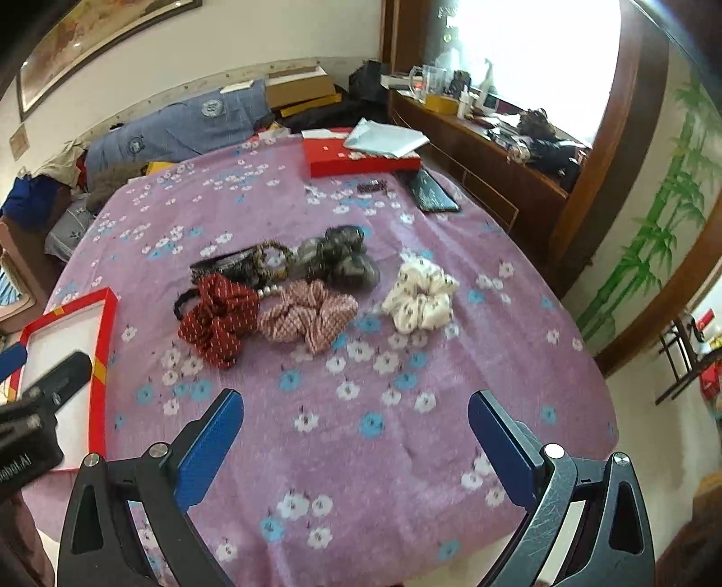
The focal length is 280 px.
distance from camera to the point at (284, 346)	28cm
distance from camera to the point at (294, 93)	101cm
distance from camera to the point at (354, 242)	32cm
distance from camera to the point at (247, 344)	28cm
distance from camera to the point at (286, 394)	25cm
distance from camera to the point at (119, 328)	28cm
